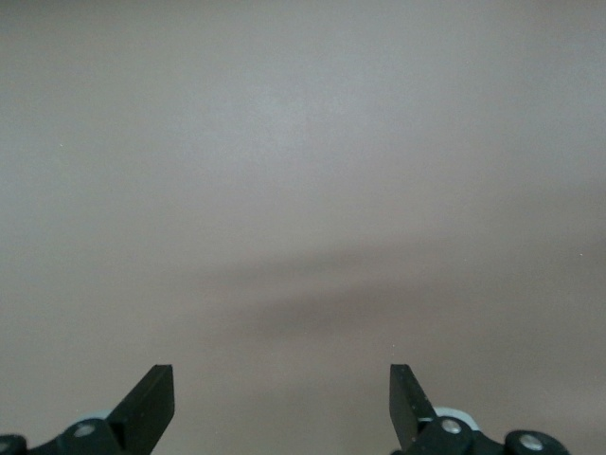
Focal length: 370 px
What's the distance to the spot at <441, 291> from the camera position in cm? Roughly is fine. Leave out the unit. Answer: 60
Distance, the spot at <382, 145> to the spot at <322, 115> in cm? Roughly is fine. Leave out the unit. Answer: 10
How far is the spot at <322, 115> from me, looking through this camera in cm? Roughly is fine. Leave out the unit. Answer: 55
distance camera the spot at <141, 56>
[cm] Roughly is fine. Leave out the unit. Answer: 53
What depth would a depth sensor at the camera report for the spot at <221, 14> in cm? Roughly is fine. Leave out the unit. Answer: 52
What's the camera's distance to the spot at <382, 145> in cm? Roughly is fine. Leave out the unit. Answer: 56
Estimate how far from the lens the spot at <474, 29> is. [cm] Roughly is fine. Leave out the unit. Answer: 53
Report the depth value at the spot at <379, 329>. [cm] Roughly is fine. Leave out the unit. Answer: 61
